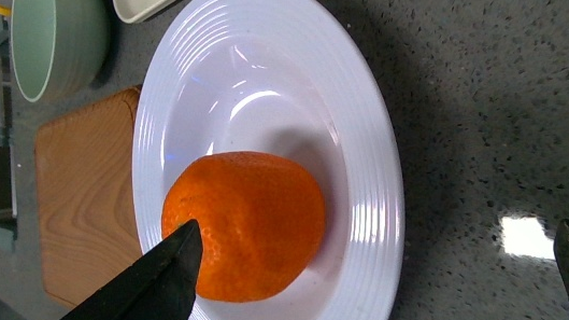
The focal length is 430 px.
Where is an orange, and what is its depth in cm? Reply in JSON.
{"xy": [255, 204], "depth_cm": 17.6}
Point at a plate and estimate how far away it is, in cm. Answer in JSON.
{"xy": [255, 70], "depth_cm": 23.9}
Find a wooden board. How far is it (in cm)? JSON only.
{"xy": [83, 148], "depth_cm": 42.4}
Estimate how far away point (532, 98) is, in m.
0.16
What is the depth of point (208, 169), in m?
0.19
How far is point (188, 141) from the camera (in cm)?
27.7
